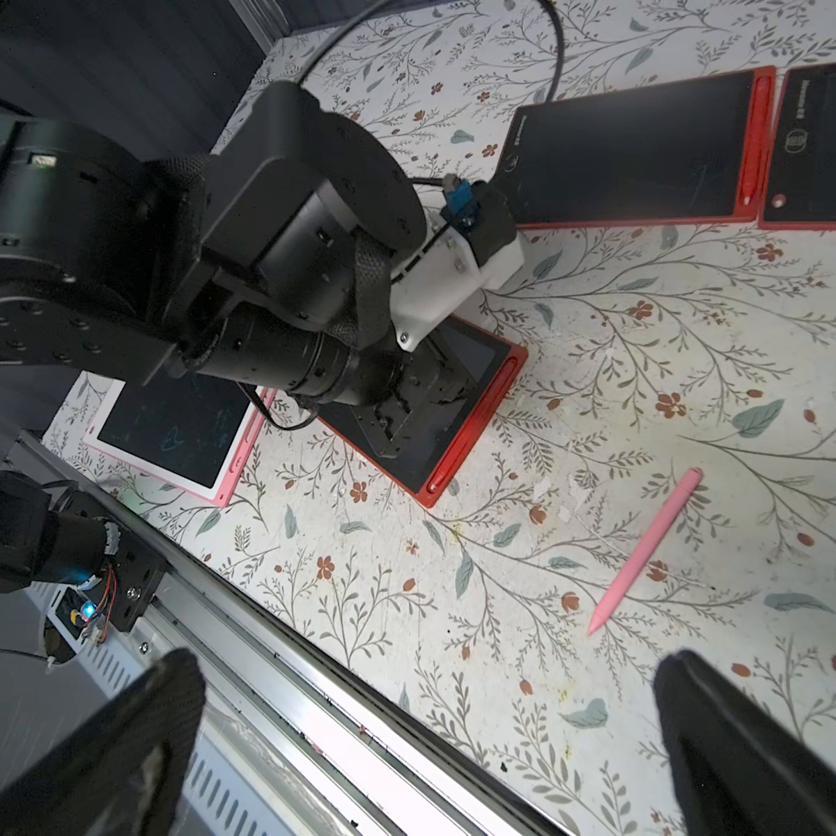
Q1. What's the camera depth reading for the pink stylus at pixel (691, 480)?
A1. 298 millimeters.

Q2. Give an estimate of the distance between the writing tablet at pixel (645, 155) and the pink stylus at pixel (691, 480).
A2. 260 millimeters.

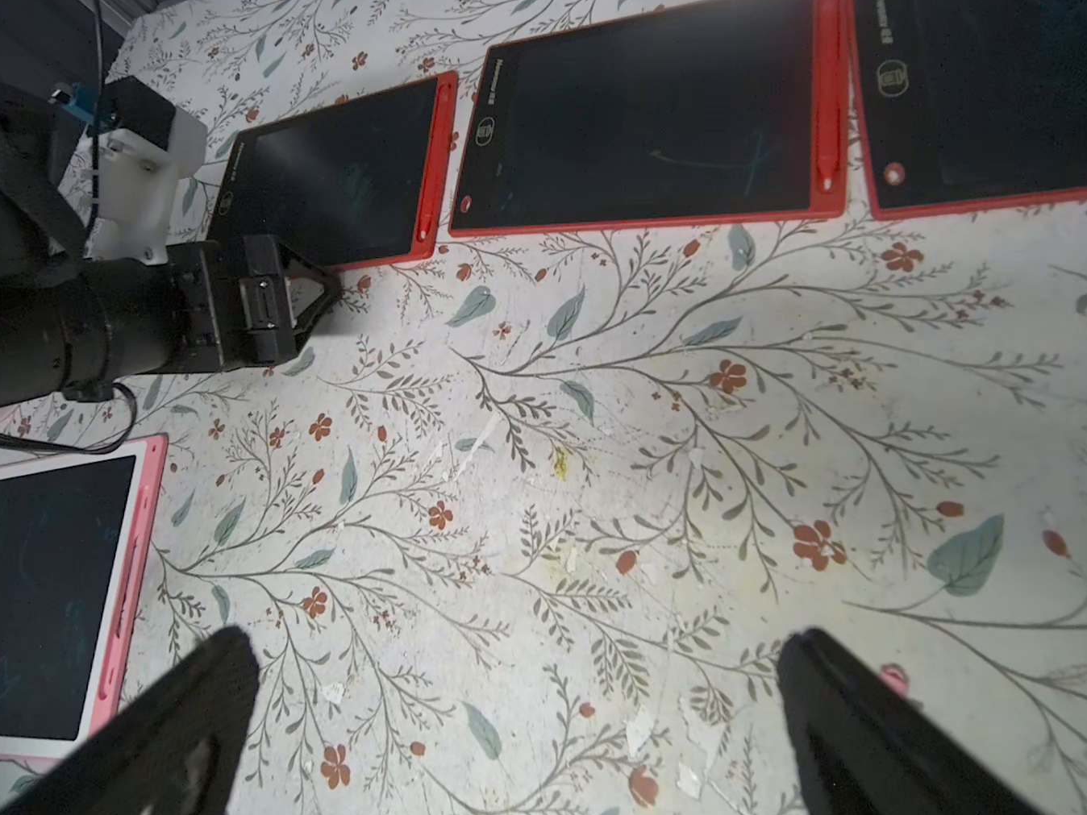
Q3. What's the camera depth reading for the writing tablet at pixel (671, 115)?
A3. 308 millimeters.

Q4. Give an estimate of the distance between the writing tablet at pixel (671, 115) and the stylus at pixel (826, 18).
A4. 91 millimeters.

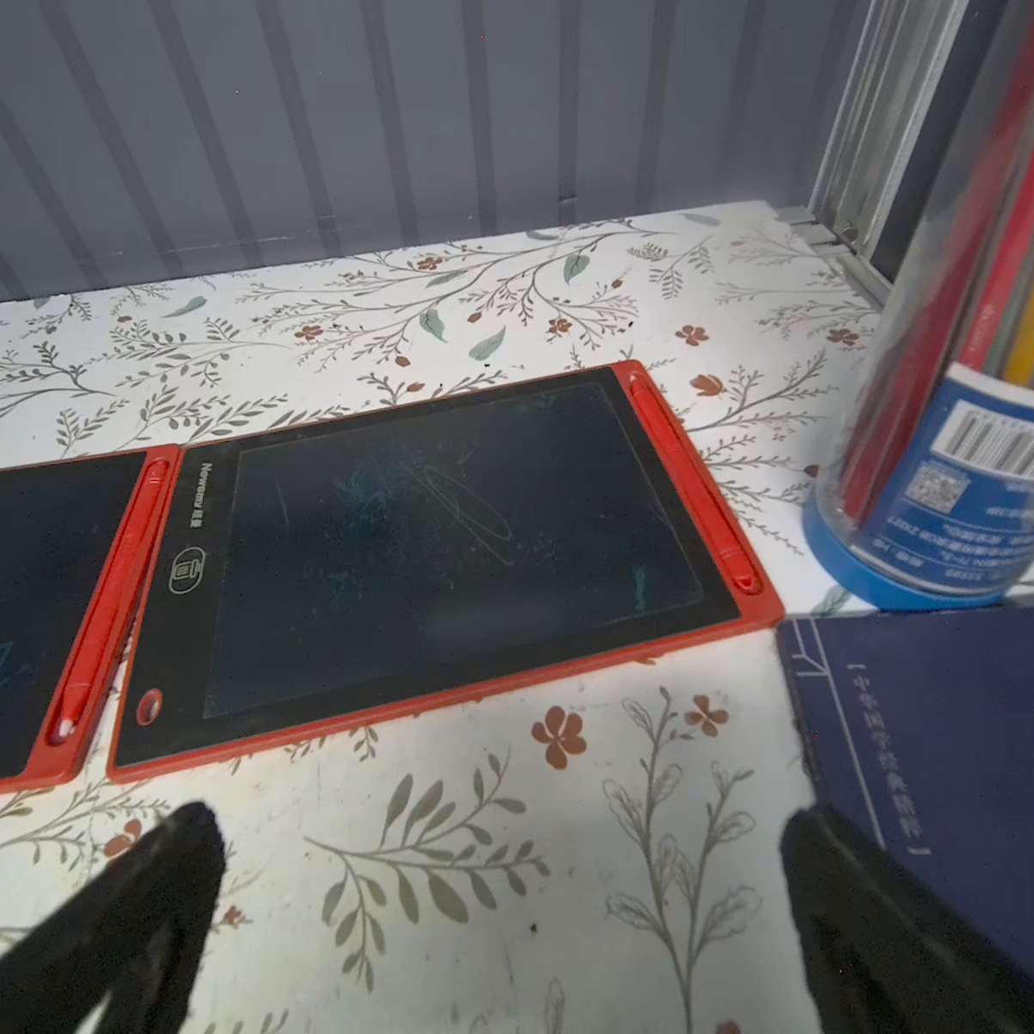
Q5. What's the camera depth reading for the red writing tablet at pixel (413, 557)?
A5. 213 millimeters.

